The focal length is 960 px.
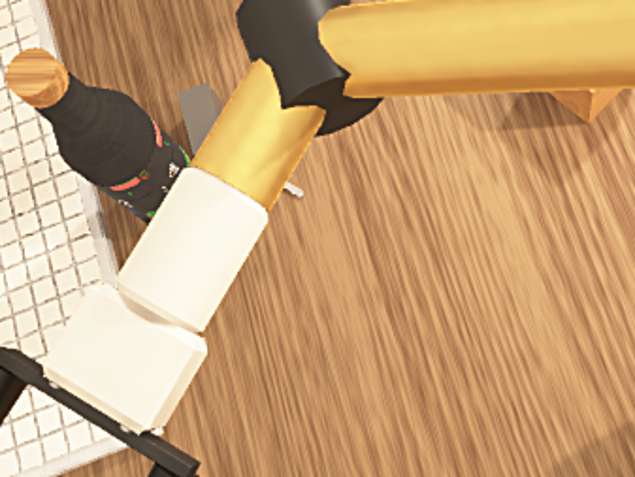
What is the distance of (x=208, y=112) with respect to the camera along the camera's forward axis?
72.5 centimetres

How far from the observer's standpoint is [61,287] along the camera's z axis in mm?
733

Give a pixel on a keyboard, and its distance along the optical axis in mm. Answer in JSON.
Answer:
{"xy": [6, 204], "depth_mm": 762}

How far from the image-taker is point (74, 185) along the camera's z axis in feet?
2.471

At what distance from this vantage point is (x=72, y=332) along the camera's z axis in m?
0.390

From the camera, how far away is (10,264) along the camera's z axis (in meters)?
0.747

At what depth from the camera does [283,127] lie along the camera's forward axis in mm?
400

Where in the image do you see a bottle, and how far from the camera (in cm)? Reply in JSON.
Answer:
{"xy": [100, 132], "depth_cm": 58.8}

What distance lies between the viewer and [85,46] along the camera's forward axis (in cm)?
80.6

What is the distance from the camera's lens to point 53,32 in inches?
31.96
